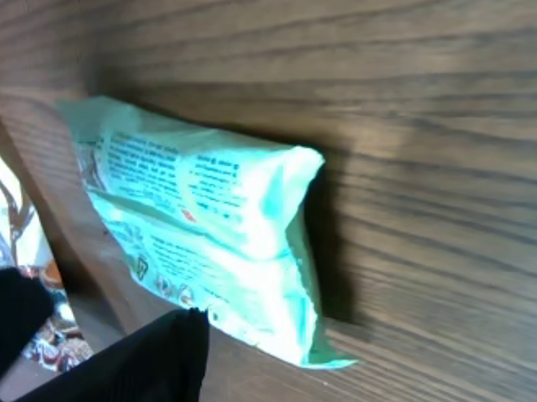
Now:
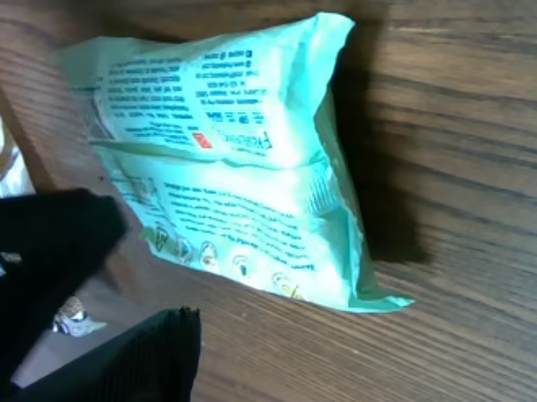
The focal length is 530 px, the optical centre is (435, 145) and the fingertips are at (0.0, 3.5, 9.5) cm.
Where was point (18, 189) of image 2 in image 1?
[34, 244]
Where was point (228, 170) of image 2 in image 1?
[209, 244]
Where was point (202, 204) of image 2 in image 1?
[183, 259]
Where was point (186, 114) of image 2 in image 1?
[176, 195]
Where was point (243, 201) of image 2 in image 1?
[219, 267]
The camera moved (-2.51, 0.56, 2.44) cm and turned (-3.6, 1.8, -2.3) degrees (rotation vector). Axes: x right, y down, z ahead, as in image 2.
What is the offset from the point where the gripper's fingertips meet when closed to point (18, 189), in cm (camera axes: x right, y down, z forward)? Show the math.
Same point in image 1: (34, 244)
Lens distortion: small, but the parallax is too slight for a reliable depth
Depth by eye ≈ 24.8 cm
Right of the camera ≈ -19.8 cm
Down from the camera ≈ 2.1 cm
Offset = (right, down, depth) - fingertips = (-19.8, 2.1, 24.8) - (0.0, 3.5, 9.5) = (-19.8, -1.4, 15.3) cm
Is that point where the fingertips would close? no
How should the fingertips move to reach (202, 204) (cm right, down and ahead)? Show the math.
Same point in image 1: (183, 259)
Lens distortion: small
Corrected for the turn = (183, 259) rotated by (3.6, -1.8, 2.3) degrees = (161, 216)
Shift in x = 161 - 202 = -41 px
Pixels from centre = 161 - 435 = -274 px
Depth = (focal length * move right - pixels from centre * move ahead) / shift = (530 * (-2.51) - (-274) * 2.44) / (-41) = (-1330.3 - (-668.56)) / (-41) = -661.74 / (-41) = 16.1 cm
Right of the camera = (x - centre x) * depth / focal length = (202 - 435) * 16.1 / 530 = -7.1 cm
Down from the camera = (y - centre y) * depth / focal length = (204 - 145) * 16.1 / 530 = 1.8 cm
Offset = (right, down, depth) - fingertips = (-7.1, 1.8, 16.1) - (0.0, 3.5, 9.5) = (-7.1, -1.7, 6.6) cm
Is that point where the fingertips would close? no
